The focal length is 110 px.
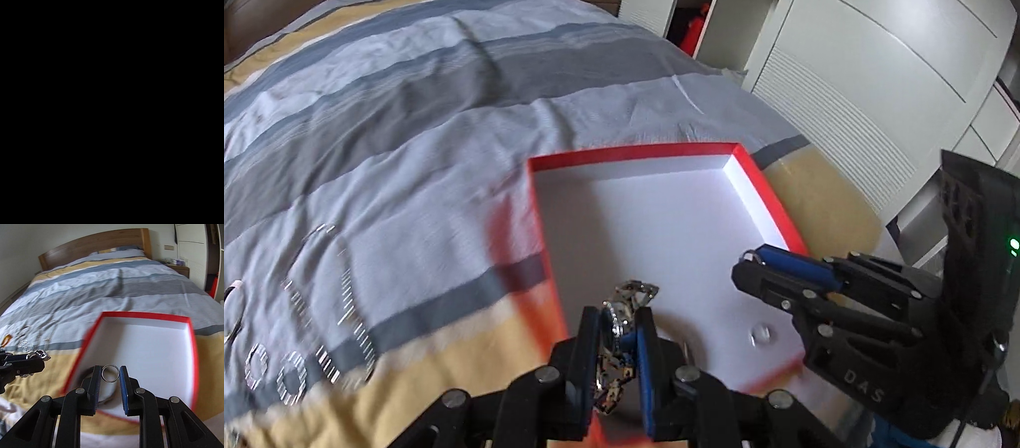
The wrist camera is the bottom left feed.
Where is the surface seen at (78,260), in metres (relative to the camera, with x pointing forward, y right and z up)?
(1.236, -0.443, 1.013)

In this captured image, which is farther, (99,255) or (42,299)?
(99,255)

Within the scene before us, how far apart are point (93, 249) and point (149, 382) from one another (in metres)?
1.837

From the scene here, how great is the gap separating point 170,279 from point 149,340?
40.6 cm

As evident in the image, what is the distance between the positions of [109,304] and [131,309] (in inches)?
3.16

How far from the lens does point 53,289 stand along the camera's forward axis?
2.328 ft

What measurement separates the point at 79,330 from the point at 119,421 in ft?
0.765

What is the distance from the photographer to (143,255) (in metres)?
1.132

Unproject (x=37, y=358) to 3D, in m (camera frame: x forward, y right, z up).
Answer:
(0.117, -0.091, -0.027)

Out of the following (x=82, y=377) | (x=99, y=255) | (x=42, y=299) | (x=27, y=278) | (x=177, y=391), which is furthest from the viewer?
(x=27, y=278)

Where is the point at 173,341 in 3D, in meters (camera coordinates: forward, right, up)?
(0.214, 0.129, -0.011)

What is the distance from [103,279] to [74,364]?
0.550 metres

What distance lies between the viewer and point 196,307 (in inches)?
10.70

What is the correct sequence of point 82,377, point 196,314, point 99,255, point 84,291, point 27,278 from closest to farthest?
point 82,377 < point 196,314 < point 84,291 < point 99,255 < point 27,278

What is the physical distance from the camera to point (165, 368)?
0.598ft

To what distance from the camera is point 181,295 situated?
1.083 feet

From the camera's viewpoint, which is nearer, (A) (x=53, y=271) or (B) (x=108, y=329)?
(B) (x=108, y=329)

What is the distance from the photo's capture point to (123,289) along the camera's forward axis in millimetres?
431

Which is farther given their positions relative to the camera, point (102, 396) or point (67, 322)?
point (67, 322)

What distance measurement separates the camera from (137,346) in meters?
0.227

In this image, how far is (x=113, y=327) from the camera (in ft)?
0.903

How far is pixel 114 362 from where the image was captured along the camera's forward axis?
8.48 inches

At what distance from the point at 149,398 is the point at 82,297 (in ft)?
1.464
